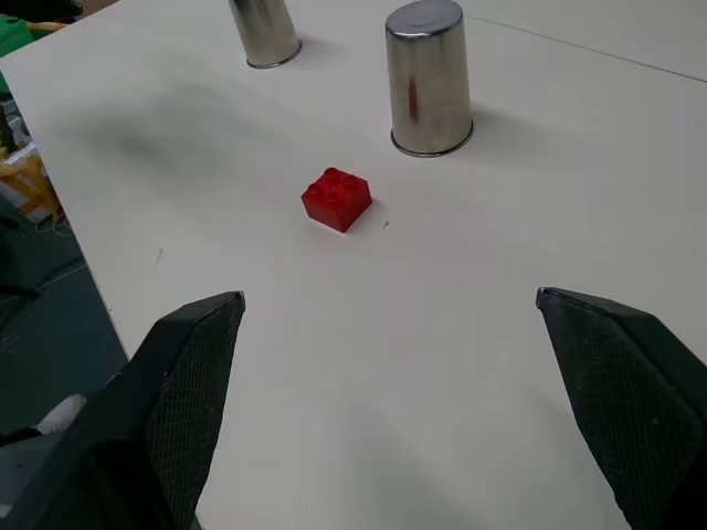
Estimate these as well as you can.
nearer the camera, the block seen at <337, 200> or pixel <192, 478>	pixel <192, 478>
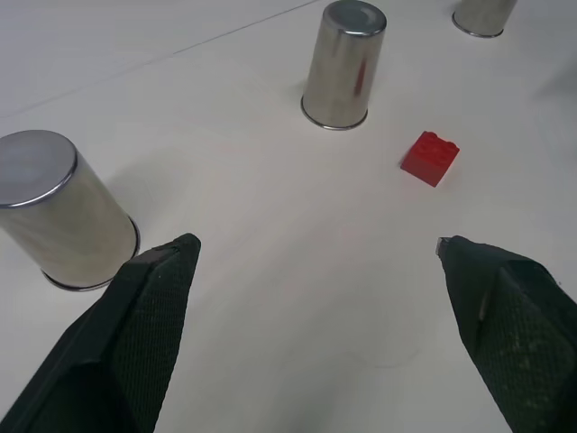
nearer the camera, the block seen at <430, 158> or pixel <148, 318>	pixel <148, 318>
